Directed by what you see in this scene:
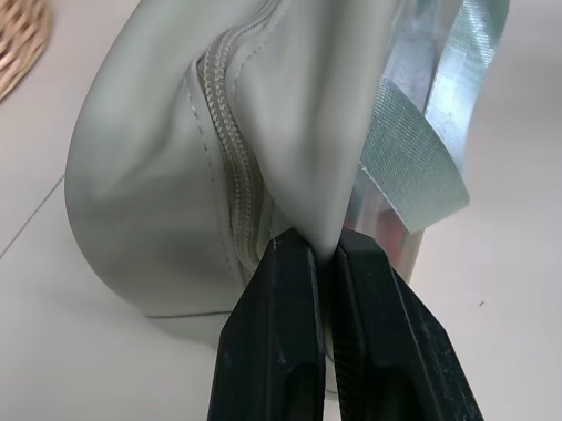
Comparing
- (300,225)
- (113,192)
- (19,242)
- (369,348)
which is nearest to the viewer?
(369,348)

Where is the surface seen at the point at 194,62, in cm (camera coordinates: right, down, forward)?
(-2.0, -3.4, 10.2)

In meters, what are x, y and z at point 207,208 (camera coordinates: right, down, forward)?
(-0.017, 0.000, 0.102)

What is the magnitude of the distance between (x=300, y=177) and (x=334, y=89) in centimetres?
1.9

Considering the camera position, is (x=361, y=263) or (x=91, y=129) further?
(x=91, y=129)

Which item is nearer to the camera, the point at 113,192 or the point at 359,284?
the point at 359,284

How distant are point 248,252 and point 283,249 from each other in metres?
0.029

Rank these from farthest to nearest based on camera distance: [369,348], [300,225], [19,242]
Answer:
[19,242] → [300,225] → [369,348]

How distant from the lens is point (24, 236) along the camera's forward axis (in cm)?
26.7

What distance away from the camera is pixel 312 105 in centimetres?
8.4

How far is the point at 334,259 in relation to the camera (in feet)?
0.267

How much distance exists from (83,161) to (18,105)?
274mm

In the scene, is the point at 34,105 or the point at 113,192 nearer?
the point at 113,192

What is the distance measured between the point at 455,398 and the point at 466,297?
0.523ft

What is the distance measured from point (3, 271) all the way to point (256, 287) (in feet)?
0.811

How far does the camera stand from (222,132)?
0.093 meters

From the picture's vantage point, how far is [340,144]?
0.080m

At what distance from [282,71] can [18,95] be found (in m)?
0.324

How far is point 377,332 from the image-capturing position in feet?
0.209

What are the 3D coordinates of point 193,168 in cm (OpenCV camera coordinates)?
(-1.9, -0.9, 9.7)

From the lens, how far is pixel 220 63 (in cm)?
9.6

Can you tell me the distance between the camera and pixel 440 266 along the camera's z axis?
21.2 centimetres

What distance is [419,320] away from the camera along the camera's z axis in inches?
2.62
